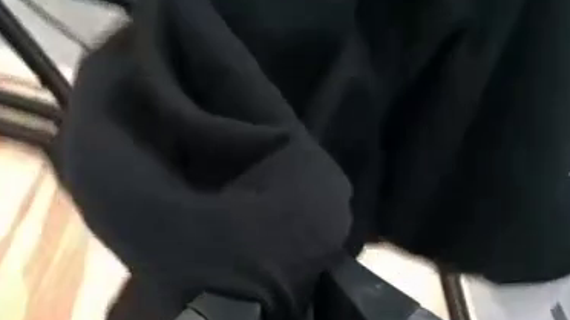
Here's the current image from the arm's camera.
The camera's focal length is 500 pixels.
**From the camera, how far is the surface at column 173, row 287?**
0.098 metres

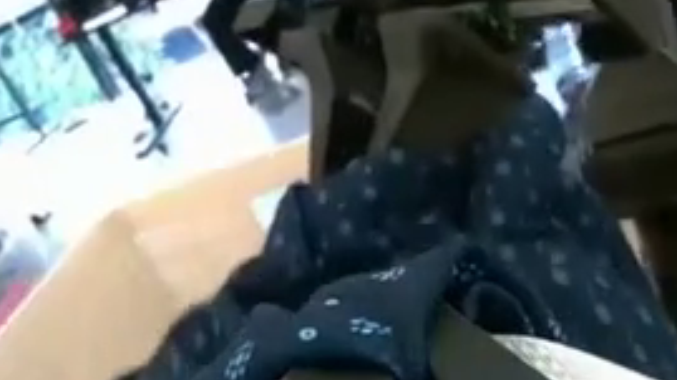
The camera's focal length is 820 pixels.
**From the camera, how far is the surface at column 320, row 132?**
0.312 metres

